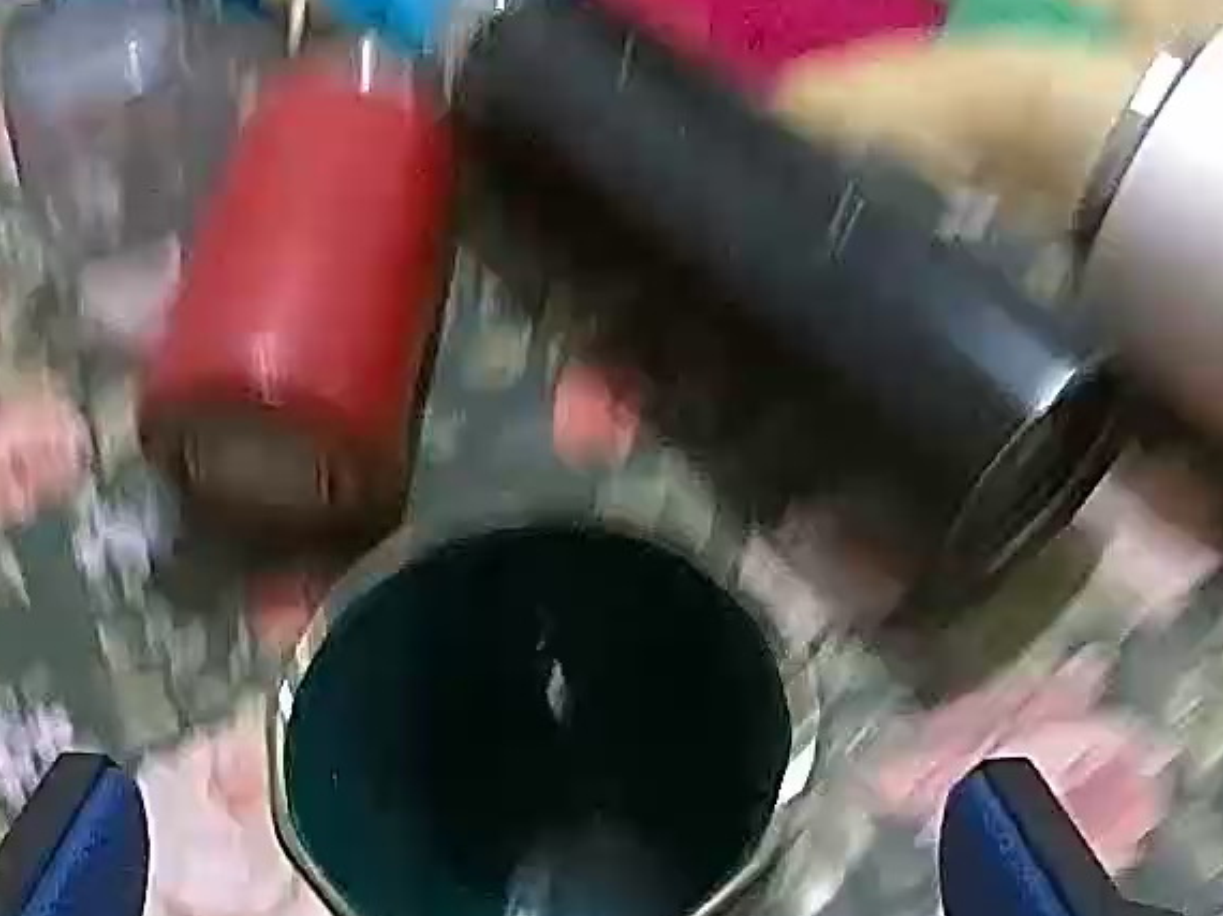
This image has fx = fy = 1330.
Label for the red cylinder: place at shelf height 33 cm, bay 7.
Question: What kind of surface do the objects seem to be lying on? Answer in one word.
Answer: Countertop

Question: What's the grasp width for the red bottle seen at (299, 297)? Measure in centimetres. Just the number.
Answer: 6.0

Question: Distance of the item seen at (546, 758) from the lens? Measure in centimetres. Just the number.
Answer: 22.0

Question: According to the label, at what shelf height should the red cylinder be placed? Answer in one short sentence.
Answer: It should be placed at a shelf height of 33 cm.

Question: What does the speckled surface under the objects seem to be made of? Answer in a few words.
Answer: Stone, such as granite

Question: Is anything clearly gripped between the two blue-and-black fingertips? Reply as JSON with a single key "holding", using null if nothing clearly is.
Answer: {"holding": null}

